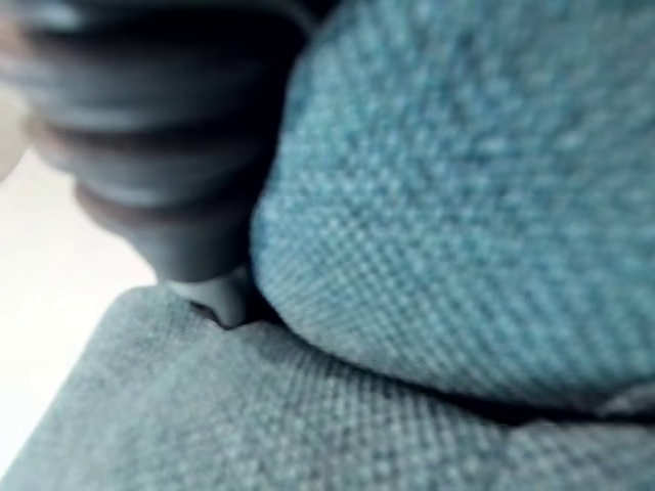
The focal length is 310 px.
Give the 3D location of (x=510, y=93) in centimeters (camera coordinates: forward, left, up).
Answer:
(3.9, -2.5, 2.1)

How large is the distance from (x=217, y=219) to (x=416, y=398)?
54 millimetres

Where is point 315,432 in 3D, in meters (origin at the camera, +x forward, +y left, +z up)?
(0.062, 0.001, -0.035)

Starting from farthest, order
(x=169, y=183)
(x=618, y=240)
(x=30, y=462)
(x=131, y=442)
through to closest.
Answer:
(x=30, y=462) → (x=131, y=442) → (x=169, y=183) → (x=618, y=240)

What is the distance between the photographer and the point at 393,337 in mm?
61

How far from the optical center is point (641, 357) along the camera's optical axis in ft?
0.131

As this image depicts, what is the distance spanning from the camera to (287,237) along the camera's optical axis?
0.066m

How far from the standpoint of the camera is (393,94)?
0.154 ft

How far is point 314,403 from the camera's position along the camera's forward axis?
0.066 meters

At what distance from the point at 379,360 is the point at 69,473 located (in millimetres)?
104

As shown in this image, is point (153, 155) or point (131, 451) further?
point (131, 451)

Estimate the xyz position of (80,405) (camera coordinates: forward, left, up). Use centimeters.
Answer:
(10.9, 8.6, -5.3)

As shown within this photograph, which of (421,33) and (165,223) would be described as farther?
(165,223)

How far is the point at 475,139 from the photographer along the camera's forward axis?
0.144ft

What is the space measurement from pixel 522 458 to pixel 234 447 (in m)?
0.054

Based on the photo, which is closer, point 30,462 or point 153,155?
point 153,155

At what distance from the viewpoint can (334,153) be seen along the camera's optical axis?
0.055m

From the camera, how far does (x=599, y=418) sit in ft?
0.161

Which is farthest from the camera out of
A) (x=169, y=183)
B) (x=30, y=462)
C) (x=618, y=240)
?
(x=30, y=462)

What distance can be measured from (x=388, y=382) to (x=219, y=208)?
2.01 inches

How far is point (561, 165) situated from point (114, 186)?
0.245 feet

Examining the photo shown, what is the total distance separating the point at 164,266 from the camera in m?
0.074

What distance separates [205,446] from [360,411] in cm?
3.7
